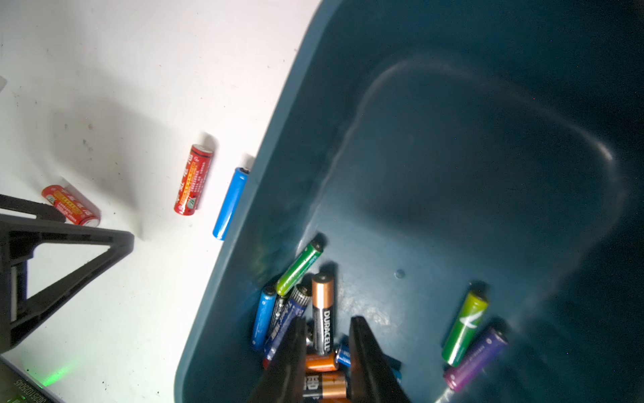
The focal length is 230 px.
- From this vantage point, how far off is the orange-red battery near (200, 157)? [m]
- approx. 0.155m
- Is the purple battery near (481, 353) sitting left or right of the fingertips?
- right
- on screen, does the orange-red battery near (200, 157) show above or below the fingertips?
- above
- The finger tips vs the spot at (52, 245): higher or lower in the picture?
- lower
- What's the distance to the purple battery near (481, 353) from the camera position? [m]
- approx. 0.131m
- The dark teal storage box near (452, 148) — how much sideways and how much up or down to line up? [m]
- right 0.070m, then up 0.056m
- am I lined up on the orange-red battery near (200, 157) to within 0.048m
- no
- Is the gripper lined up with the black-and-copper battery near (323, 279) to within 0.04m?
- yes
